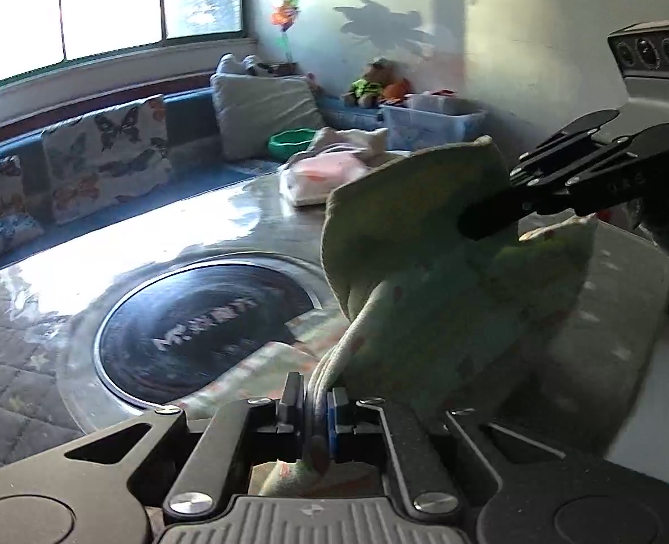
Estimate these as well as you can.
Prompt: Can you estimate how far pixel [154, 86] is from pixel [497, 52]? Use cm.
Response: 187.5 cm.

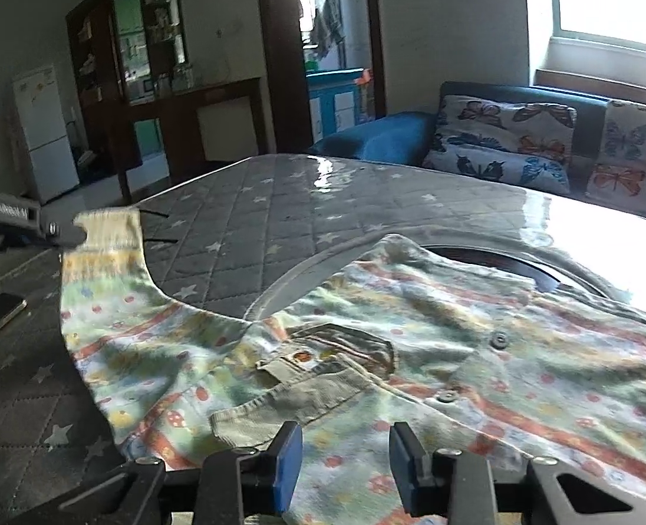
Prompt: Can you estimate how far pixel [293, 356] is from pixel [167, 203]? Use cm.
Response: 49.3 cm.

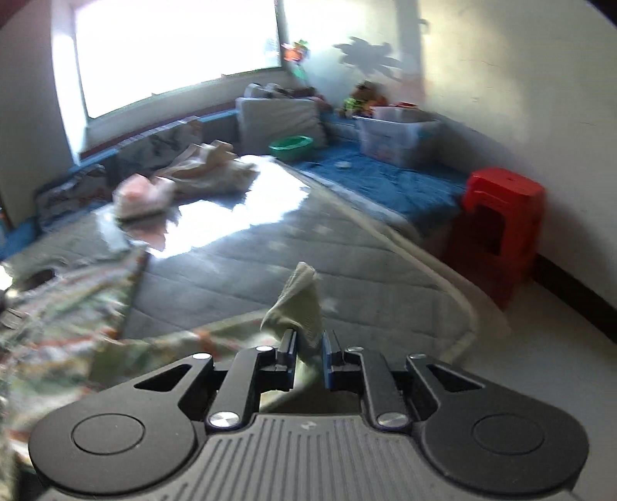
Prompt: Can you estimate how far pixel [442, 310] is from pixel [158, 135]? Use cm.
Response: 196.3 cm.

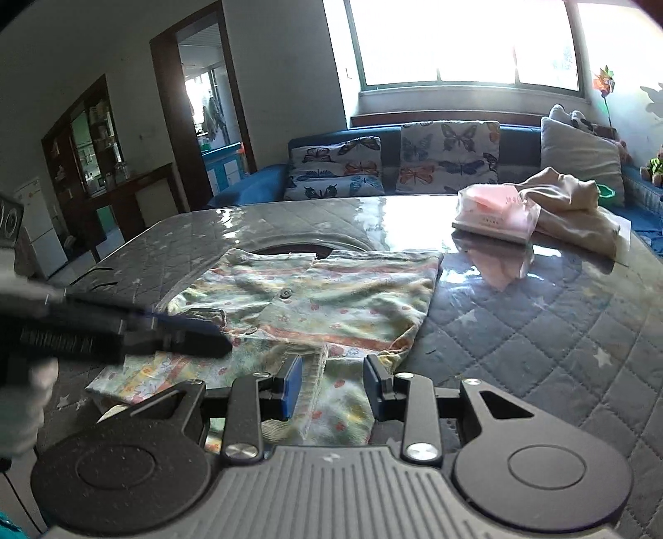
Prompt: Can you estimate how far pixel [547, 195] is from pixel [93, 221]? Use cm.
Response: 494.3 cm.

